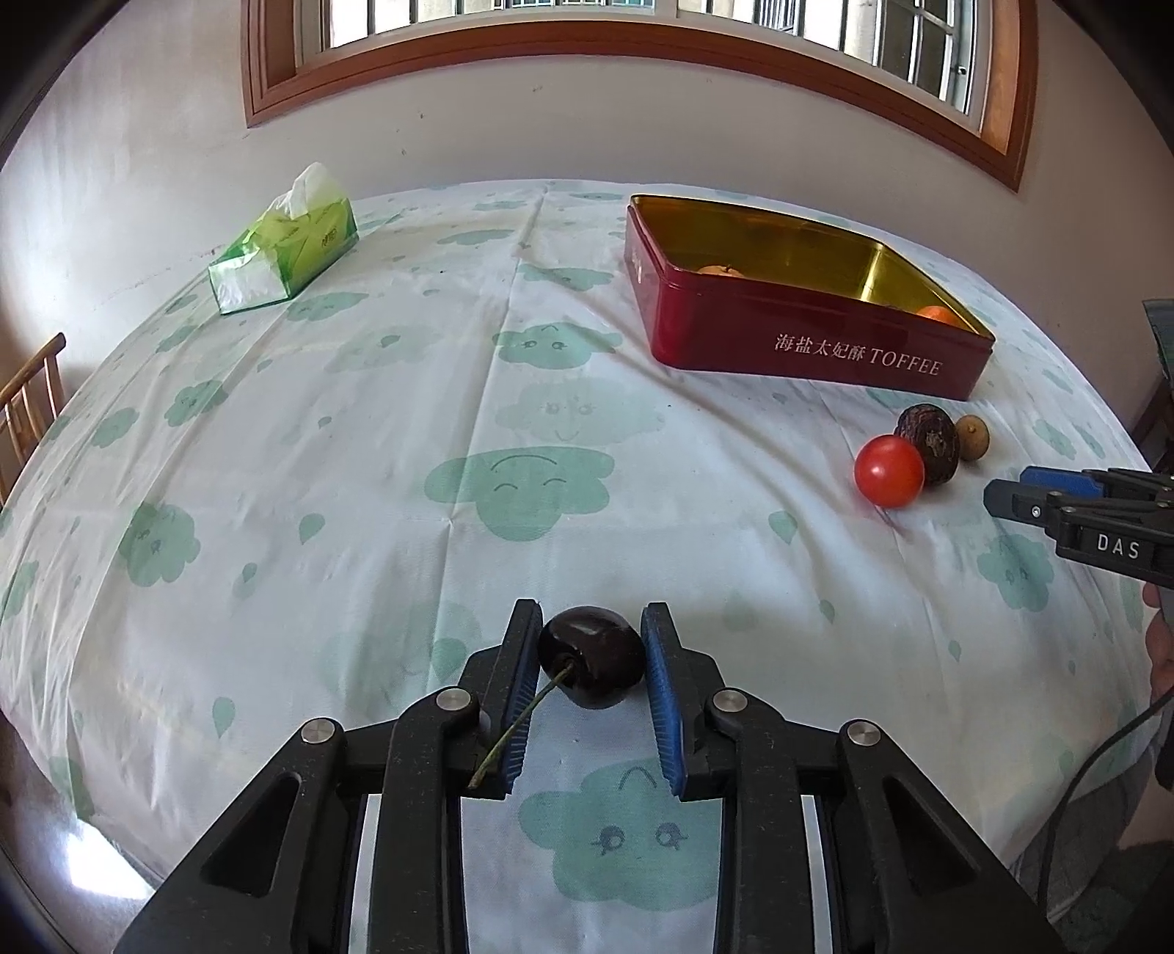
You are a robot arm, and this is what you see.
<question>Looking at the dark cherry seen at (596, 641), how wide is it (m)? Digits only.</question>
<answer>0.026</answer>
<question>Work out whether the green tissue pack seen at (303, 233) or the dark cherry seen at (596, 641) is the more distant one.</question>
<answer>green tissue pack</answer>
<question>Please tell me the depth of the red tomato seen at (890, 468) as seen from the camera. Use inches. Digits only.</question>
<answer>5.8</answer>
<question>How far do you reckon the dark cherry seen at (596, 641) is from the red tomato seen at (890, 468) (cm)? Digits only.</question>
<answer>13.2</answer>
